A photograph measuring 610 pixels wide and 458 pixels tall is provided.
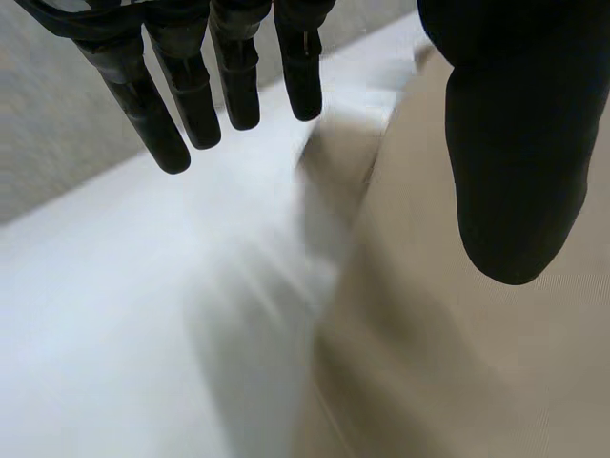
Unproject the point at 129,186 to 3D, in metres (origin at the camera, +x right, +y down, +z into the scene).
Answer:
(-0.244, -0.063, 0.513)

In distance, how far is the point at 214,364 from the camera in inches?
8.65

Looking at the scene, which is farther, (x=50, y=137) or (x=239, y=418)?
(x=50, y=137)

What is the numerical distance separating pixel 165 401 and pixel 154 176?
1.218 feet

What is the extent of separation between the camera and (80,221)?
47.1 cm

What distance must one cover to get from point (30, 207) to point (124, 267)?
0.367 meters

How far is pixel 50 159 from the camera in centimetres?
57.2

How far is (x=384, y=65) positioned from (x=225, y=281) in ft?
1.436

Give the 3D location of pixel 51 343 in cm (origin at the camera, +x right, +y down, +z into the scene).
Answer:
(-19.7, 8.7, 28.8)

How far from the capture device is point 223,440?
0.182 meters

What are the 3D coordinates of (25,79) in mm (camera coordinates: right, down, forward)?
(-393, -214, 519)

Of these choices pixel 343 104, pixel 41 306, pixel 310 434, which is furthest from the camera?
pixel 343 104

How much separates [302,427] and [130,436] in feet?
0.327

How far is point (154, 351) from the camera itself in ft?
0.799

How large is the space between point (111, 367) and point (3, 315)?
0.189 meters

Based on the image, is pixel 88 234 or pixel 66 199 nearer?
pixel 88 234

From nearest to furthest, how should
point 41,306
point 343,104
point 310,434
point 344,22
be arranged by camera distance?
point 310,434 → point 41,306 → point 343,104 → point 344,22

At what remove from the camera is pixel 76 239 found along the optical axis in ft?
1.404

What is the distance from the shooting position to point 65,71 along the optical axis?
21.19 inches

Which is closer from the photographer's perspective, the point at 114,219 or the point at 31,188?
the point at 114,219

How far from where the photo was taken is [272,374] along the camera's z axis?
0.202 m

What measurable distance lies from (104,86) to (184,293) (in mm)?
452

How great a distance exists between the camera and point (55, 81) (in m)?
0.537
